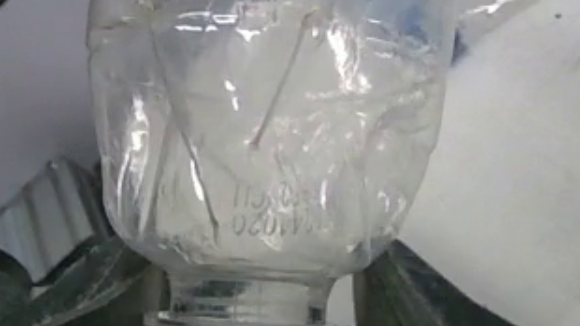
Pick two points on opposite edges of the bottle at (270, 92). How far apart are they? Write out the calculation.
Actual size ≈ 5.4 cm
Edges: (92, 81), (439, 104)
Size in pixels = √((439 − 92)² + (104 − 81)²) = 348 px
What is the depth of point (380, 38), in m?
0.119
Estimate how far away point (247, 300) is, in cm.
11.5
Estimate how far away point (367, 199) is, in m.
0.117
